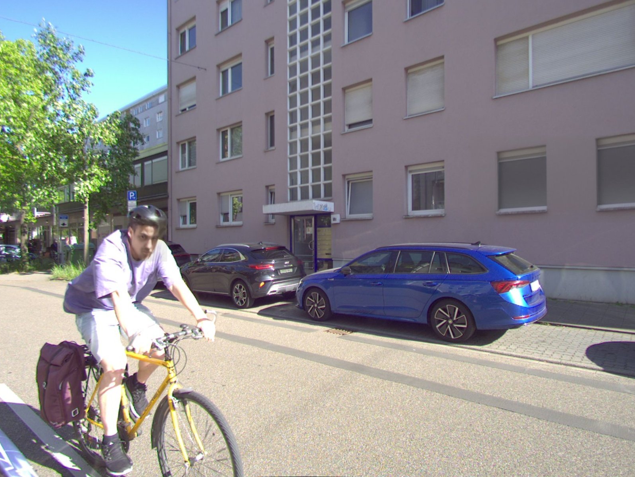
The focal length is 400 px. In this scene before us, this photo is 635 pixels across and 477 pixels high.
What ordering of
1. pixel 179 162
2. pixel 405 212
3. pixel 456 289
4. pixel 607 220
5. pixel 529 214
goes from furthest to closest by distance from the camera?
pixel 179 162, pixel 405 212, pixel 529 214, pixel 607 220, pixel 456 289

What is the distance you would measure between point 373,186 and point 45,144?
593 inches

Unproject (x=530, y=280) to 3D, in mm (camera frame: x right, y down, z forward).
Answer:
(3025, 582, 5724)

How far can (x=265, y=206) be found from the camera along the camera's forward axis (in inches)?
601

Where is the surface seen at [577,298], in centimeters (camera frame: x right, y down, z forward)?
(565, 127, 878)

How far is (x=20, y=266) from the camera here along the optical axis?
21.4 m

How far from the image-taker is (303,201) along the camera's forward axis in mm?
13985

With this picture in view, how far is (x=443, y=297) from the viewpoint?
240 inches

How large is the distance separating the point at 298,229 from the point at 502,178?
742 cm

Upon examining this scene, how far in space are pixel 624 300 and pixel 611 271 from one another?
611mm

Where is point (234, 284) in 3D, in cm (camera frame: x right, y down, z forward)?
(-200, 107, 952)

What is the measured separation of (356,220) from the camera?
488 inches

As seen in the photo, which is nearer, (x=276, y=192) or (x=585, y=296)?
(x=585, y=296)

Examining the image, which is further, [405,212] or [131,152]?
[131,152]

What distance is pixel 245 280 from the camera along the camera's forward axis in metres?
9.18

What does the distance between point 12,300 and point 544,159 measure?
14733 millimetres

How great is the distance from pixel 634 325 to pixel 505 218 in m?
3.60

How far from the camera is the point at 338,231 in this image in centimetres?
1292

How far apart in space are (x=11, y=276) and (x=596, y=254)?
80.4 feet

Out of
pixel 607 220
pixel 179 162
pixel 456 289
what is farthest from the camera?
pixel 179 162

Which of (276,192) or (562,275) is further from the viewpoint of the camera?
(276,192)

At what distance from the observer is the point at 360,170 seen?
12.3m

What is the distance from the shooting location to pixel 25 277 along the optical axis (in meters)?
19.3
